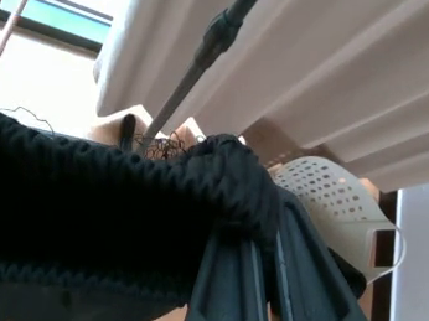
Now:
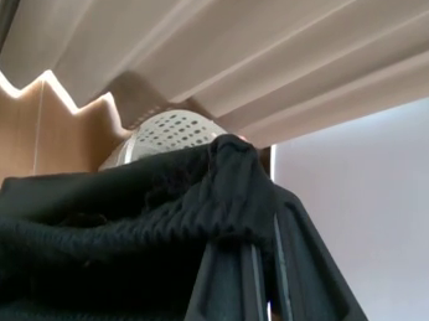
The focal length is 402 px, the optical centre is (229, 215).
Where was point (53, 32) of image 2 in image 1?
[204, 88]
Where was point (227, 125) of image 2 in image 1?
[354, 169]
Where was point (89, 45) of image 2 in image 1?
[233, 98]
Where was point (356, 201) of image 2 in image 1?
out of view
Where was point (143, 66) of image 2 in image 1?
[278, 115]
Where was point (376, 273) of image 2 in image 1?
out of view
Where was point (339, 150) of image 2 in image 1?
out of view
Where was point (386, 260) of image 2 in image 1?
out of view
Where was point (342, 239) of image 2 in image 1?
out of view
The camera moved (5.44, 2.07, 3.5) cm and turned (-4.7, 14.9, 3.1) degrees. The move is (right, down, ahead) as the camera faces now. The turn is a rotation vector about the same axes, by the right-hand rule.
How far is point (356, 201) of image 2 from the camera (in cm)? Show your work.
Same point in image 1: out of view, so can't triangulate
Estimated depth ≈ 134.3 cm
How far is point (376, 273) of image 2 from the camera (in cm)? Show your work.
Same point in image 1: out of view, so can't triangulate
Estimated depth ≈ 127.2 cm
